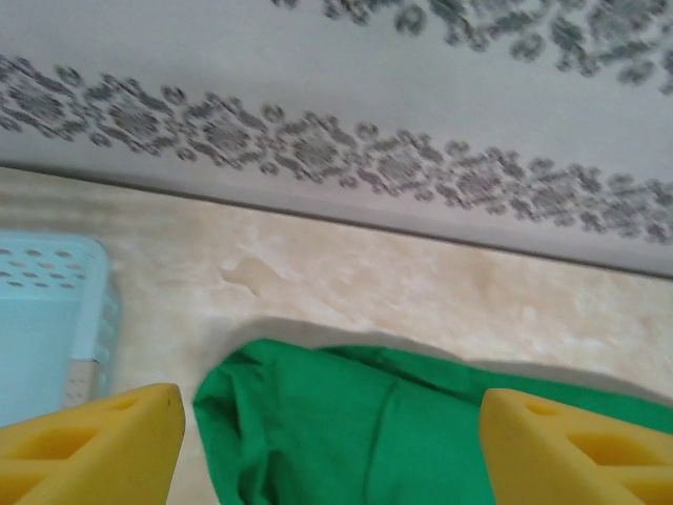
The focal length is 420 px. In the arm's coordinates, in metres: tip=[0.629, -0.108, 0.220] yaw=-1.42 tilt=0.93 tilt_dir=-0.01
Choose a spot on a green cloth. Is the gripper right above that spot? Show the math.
Green cloth: at (334, 425)
Going straight down, the gripper lands at: (270, 438)
Gap right in the picture: about 0.040 m
Gap up in the picture: about 0.008 m
Picture right, in the arm's axes = (cos(yaw), sin(yaw)) = (cos(-1.42), sin(-1.42)) = (0.150, -0.989)
Picture up, in the arm's axes = (-sin(yaw), cos(yaw)) = (0.989, 0.150)
Move = gap right * picture right + gap up * picture up = 0.040 * (0.150, -0.989) + 0.008 * (0.989, 0.150) = (0.014, -0.038) m
Goal = tip + move = (0.629, -0.108) + (0.014, -0.038) = (0.643, -0.146) m
Distance to move = sqrt(0.014^2 + (-0.038)^2) = 0.040 m
Lined up (within 0.02 m)? 0.040 >= 0.02, so no
